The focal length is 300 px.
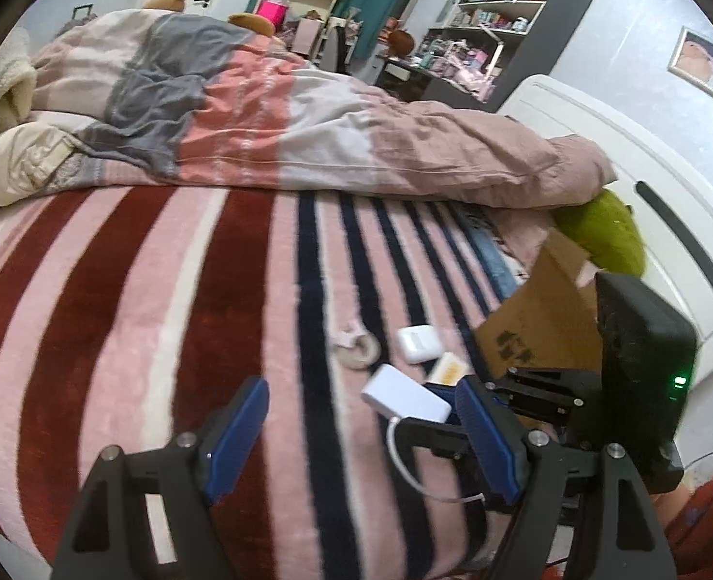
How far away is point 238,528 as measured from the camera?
0.14 meters

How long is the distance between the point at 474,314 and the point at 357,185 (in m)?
0.27

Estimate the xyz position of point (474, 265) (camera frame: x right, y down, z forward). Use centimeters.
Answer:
(21.6, -4.5, 51.2)

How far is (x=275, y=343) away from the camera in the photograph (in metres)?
0.26

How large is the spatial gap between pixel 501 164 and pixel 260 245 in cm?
48.8

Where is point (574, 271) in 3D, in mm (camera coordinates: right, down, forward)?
(305, -29, 335)

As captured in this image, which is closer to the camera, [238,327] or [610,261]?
[238,327]

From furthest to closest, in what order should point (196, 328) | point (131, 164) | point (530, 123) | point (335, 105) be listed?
point (530, 123) > point (335, 105) > point (131, 164) > point (196, 328)

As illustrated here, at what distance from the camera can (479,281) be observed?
1.578 ft

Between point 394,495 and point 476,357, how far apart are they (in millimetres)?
208

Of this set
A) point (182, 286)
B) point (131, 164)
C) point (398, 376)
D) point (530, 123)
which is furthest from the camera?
point (530, 123)

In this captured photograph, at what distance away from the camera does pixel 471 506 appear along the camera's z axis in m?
0.21

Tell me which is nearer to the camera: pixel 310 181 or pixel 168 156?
pixel 168 156

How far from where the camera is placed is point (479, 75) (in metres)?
1.24

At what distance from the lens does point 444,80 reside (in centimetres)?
114.6

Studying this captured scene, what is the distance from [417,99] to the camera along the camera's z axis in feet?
4.14

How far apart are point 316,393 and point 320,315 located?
0.285 ft

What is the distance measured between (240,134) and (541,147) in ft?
1.84

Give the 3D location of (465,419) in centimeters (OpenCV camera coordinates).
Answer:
(4.1, 4.8, 9.8)

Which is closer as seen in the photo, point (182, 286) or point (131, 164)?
point (182, 286)

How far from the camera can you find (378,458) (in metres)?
0.22

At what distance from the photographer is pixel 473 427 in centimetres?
9.0

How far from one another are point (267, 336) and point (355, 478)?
146 mm
